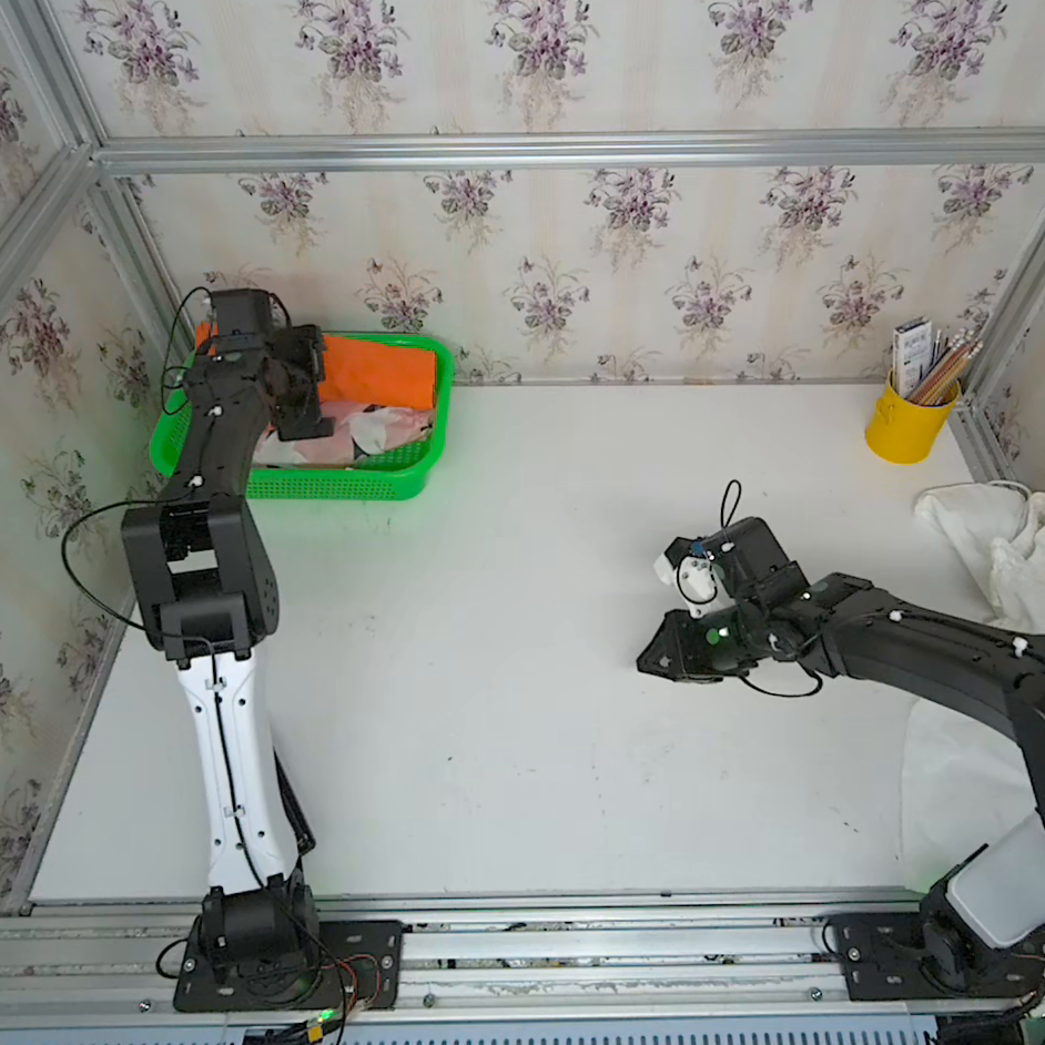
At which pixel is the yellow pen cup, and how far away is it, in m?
(901, 430), 1.119 m
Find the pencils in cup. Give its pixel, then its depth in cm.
(929, 363), 109.2 cm
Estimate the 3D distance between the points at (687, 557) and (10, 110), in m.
0.841
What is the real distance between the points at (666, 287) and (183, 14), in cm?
66.7
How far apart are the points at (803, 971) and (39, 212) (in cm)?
106.7
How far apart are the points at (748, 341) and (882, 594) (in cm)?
64.1
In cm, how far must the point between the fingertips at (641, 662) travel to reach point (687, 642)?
10.6
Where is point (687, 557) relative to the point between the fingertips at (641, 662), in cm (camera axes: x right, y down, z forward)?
4.3, -12.0, -4.3
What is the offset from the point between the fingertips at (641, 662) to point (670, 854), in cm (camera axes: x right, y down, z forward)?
2.3, 18.0, -6.0
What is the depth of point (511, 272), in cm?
113.8
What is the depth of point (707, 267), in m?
1.139
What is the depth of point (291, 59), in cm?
90.9
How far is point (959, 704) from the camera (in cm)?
54.7
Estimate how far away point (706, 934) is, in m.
0.766
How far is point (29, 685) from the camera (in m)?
0.871
